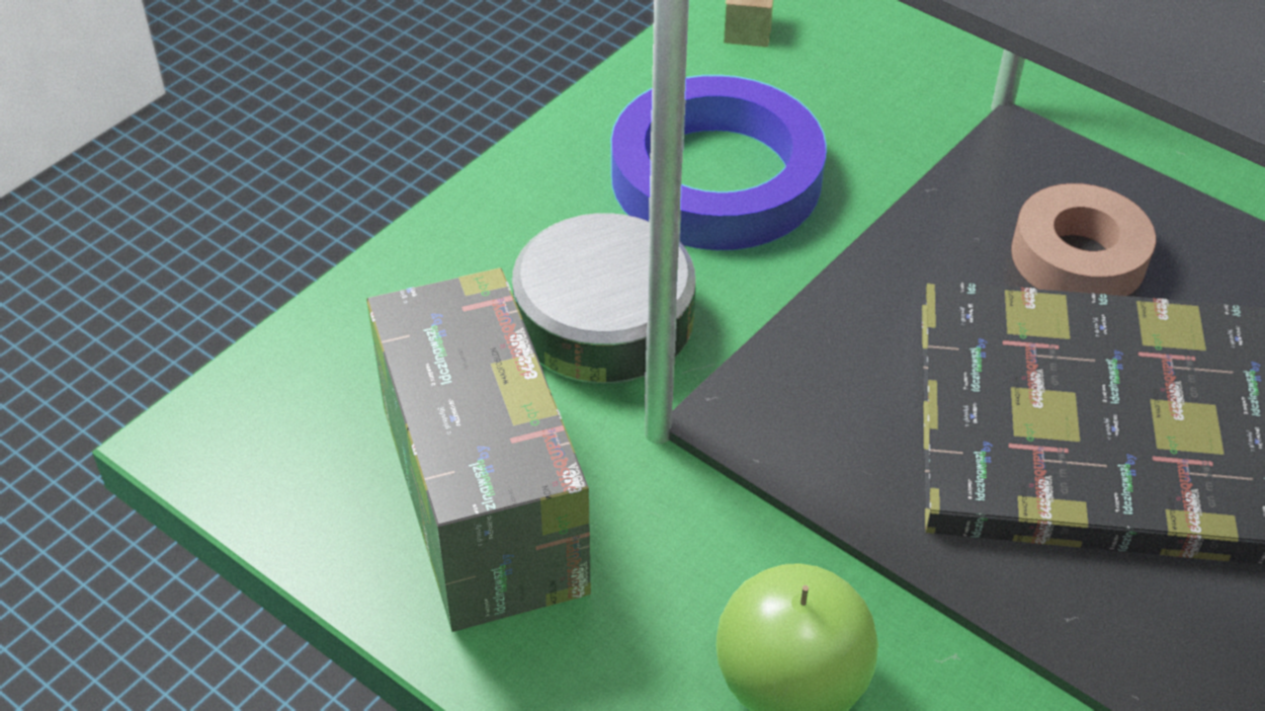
The range from the camera to the spot at x=110, y=81 is 2.068 m.
The z-distance from the camera to the spot at x=621, y=238 is 0.766 m.
The image puts the block at x=748, y=22 at a depth of 0.912 m.
The estimated distance from the block at x=748, y=22 to the spot at x=669, y=368 is 0.297 m.
